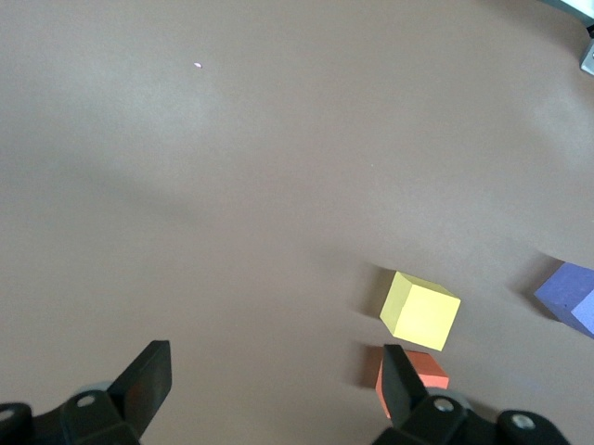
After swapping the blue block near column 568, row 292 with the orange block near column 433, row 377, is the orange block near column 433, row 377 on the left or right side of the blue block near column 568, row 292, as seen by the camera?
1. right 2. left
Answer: 1. right
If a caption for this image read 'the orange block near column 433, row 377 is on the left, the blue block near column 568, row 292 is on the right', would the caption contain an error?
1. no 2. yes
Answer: 1. no
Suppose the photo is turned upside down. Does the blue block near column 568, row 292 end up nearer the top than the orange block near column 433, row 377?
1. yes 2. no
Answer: 2. no
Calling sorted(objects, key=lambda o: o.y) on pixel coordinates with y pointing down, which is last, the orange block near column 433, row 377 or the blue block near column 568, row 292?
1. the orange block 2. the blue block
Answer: 1. the orange block
